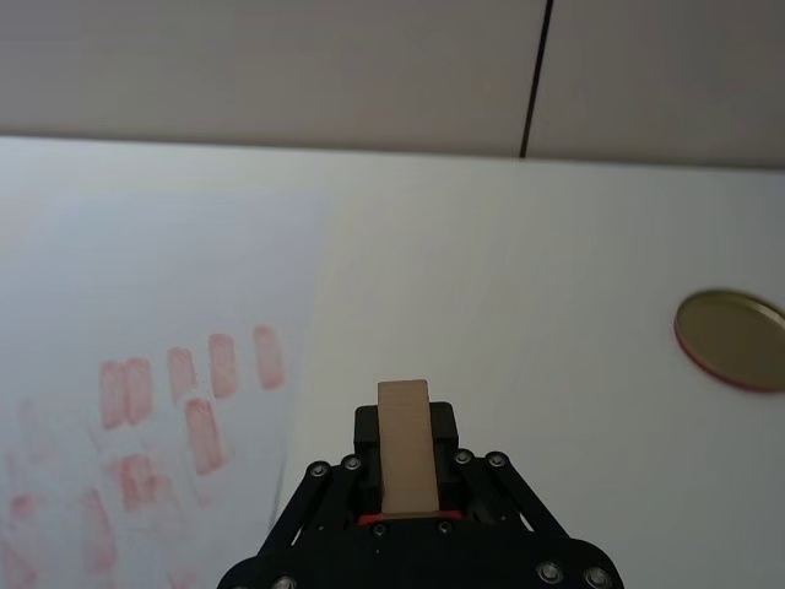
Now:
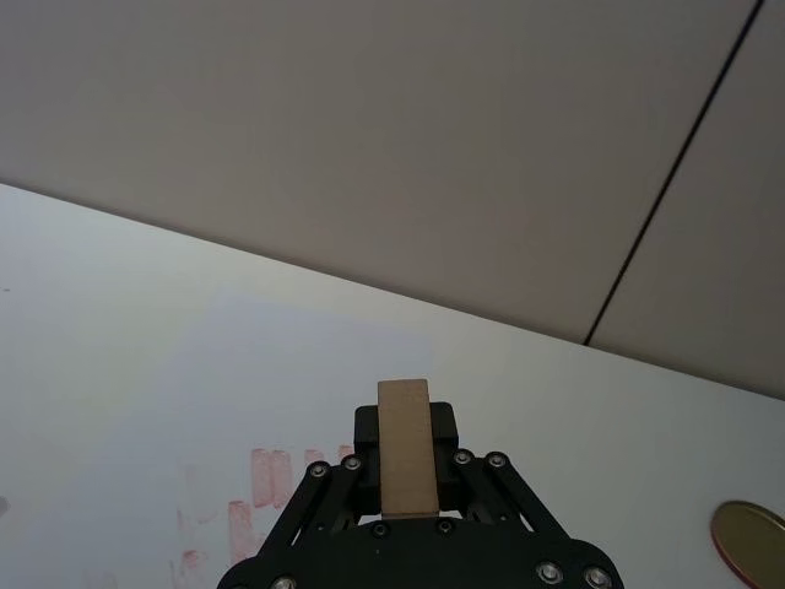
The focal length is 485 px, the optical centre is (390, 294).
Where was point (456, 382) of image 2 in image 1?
[363, 232]
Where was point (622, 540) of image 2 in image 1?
[568, 365]
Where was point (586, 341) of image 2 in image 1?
[522, 152]
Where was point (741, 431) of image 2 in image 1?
[711, 217]
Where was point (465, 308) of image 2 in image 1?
[372, 150]
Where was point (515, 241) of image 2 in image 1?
[400, 40]
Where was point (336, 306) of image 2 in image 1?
[216, 179]
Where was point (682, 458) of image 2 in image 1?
[640, 261]
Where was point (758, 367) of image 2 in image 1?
[727, 138]
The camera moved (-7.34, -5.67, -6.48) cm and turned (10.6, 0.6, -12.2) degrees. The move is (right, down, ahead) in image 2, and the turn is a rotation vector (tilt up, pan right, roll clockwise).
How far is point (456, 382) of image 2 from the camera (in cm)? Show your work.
Same point in image 1: (363, 232)
Lens distortion: small
With the camera's turn undone = (363, 232) rotated by (-10.6, -0.6, 12.2) degrees = (362, 317)
Disparity in x = 362 - 456 = -94 px
Pixels from centre = 362 - 390 = -28 px
Depth = (focal length * move right - pixels from centre * move ahead) / disparity = (485 * (-7.34) - (-28) * (-6.48)) / (-94) = (-3559.9 - 181.44) / (-94) = -3741.34 / (-94) = 39.8 cm
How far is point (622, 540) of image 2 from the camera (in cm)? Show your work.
Same point in image 1: (568, 365)
Lens distortion: small
With the camera's turn undone = (568, 365) rotated by (-10.6, -0.6, 12.2) degrees = (542, 497)
Disparity in x = 542 - 622 = -80 px
Pixels from centre = 542 - 390 = 152 px
Depth = (focal length * move right - pixels from centre * move ahead) / disparity = (485 * (-7.34) - 152 * (-6.48)) / (-80) = (-3559.9 - (-984.96)) / (-80) = -2574.94 / (-80) = 32.2 cm
